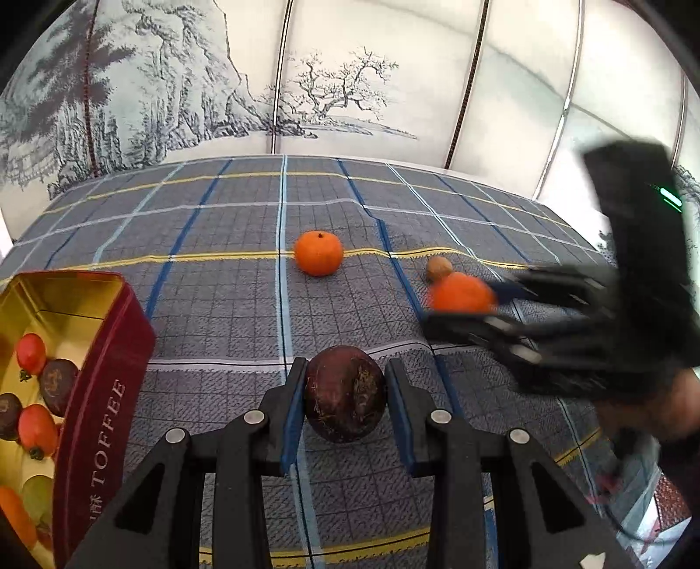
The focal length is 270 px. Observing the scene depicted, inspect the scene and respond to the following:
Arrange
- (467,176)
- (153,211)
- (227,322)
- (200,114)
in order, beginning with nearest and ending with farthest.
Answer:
1. (227,322)
2. (153,211)
3. (200,114)
4. (467,176)

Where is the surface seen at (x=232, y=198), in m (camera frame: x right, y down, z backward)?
(-0.146, -0.126, -0.304)

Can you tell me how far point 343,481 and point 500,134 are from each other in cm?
94.4

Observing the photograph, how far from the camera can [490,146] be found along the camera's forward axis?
2.205 feet

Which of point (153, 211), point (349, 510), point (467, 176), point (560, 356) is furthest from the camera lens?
point (467, 176)

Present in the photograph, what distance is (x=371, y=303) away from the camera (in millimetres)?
203

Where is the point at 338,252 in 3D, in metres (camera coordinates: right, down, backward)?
(-0.008, -0.035, -0.211)

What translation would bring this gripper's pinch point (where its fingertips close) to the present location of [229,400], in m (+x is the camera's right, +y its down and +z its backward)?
(-0.066, 0.022, -0.001)

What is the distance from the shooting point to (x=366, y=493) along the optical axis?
0.107 meters

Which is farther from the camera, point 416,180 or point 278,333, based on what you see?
point 416,180

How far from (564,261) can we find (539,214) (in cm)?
25.2

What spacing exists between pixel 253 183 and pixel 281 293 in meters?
0.237

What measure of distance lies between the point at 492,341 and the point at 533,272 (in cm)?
7.6

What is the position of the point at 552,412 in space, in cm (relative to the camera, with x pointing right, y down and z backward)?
(15.5, 8.8, -14.7)

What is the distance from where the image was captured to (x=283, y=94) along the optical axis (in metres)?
0.490

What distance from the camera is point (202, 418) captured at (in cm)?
12.0

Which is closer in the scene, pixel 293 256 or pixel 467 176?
pixel 293 256

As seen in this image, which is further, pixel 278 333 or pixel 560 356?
pixel 278 333

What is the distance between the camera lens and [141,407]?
11.3 cm

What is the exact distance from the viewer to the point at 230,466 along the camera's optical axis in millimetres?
54

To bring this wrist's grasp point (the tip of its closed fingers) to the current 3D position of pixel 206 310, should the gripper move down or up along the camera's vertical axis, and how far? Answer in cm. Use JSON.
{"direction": "up", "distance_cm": 2.6}

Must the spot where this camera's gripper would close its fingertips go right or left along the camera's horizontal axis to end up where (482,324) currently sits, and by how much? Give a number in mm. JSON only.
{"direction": "right", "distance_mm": 65}

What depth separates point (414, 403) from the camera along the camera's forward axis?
0.084 meters

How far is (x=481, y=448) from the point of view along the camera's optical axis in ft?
0.209

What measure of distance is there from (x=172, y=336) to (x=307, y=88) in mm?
619

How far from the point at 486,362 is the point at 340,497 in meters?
0.137

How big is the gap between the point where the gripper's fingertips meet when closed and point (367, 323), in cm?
6.2
